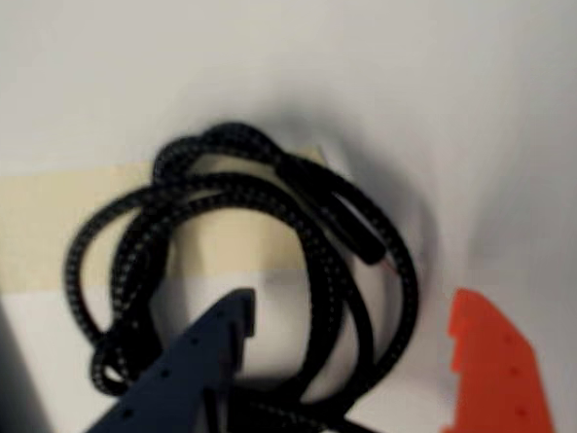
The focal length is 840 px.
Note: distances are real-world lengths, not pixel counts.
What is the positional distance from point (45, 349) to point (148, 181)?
0.049 m

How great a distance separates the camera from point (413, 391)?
20.7 centimetres

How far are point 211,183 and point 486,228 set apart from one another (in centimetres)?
6.5

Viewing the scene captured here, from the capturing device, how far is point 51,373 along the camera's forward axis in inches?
7.95

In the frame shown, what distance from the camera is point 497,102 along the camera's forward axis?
0.189 meters

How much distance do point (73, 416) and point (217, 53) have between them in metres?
0.095

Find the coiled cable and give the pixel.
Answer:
(252, 280)

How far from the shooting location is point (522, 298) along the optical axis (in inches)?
7.98

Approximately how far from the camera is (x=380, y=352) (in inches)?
7.88

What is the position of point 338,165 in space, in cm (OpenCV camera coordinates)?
(1.1, -1.2, 19.1)

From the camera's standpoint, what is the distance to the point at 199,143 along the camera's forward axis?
18.1cm

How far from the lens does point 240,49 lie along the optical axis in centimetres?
18.2

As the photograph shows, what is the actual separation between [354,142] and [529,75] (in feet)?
0.135

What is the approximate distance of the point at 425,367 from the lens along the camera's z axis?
206mm

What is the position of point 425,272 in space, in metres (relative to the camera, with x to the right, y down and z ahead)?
(0.032, 0.013, 0.199)
